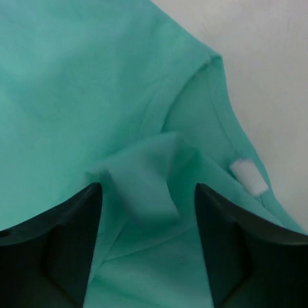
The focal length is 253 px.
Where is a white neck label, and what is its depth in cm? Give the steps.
Position in the image: (248, 176)
Endpoints: (237, 159), (260, 195)
Size in pixels = √((260 - 237)² + (195 - 159)²) = 43 px
True size ≈ 2.9 cm
Distance from the camera = focal length · true size / size in pixels = 253 · 2.9 / 43 = 17.1 cm
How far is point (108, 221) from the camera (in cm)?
17.3
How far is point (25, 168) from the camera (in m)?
0.178
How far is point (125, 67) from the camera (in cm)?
18.1
